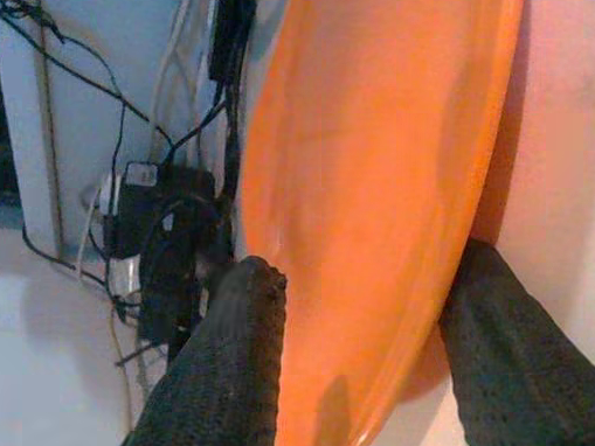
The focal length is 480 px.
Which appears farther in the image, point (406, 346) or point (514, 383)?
point (406, 346)

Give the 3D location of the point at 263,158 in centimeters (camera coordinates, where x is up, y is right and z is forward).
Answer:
(3.6, -1.9, 27.3)

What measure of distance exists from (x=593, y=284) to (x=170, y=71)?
536 millimetres

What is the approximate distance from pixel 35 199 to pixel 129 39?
27.7 centimetres

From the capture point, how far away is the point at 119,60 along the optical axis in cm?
52.8

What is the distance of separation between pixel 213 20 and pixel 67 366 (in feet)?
1.541

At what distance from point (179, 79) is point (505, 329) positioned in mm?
537

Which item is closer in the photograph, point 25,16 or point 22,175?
point 25,16

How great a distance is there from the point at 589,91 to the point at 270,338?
6.8cm

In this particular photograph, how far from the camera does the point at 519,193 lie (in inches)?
3.40

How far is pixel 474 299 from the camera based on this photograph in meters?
0.077

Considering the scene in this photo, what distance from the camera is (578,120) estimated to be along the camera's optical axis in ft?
0.258

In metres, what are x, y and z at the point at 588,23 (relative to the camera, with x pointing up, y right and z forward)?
(0.034, 0.050, 0.078)

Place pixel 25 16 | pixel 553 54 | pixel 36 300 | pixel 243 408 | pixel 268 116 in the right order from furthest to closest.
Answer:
pixel 36 300 > pixel 25 16 > pixel 268 116 > pixel 553 54 > pixel 243 408

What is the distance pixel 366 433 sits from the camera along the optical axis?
103 mm

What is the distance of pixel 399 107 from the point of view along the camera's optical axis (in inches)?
5.55

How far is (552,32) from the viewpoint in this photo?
0.084 m

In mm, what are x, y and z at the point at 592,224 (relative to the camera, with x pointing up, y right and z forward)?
(0, 48, 73)

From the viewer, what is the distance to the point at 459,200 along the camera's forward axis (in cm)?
8.4

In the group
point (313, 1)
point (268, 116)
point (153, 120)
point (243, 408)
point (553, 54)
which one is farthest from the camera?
point (153, 120)

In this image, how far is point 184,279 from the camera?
0.436m

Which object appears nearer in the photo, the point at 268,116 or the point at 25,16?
the point at 268,116
